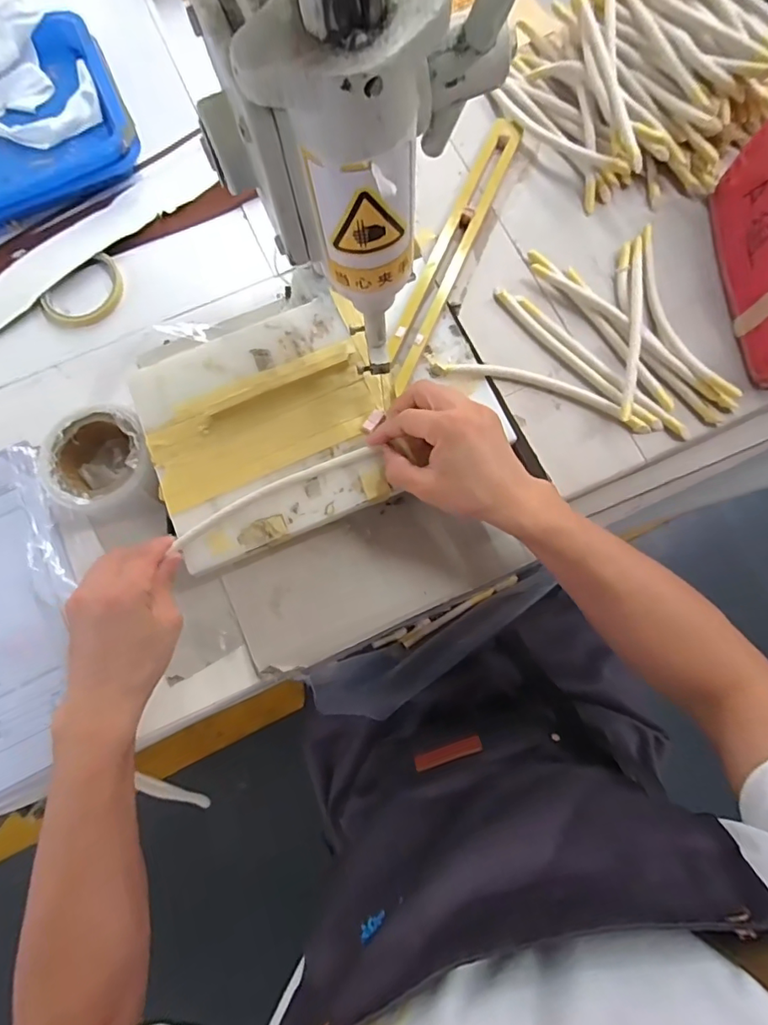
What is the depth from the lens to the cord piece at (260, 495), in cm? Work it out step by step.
Edges: (172, 545), (365, 445)
True size parallel to the image plane ≈ 18.3 cm
Size in the image = √((365 − 172)² + (545 − 445)²) = 217 px
Focal length ≈ 510 px
Depth = focal length × true size / size in the image = 510 × 18.3 / 217 = 43.0 cm
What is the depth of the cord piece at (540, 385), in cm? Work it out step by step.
Edges: (428, 361), (644, 421)
True size parallel to the image plane ≈ 19.6 cm
Size in the image = √((644 − 428)² + (421 − 361)²) = 224 px
Depth = focal length × true size / size in the image = 510 × 19.6 / 224 = 44.6 cm
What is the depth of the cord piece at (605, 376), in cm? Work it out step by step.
Edges: (495, 292), (683, 440)
True size parallel to the image plane ≈ 20.8 cm
Size in the image = √((683 − 495)² + (440 − 292)²) = 239 px
Depth = focal length × true size / size in the image = 510 × 20.8 / 239 = 44.4 cm
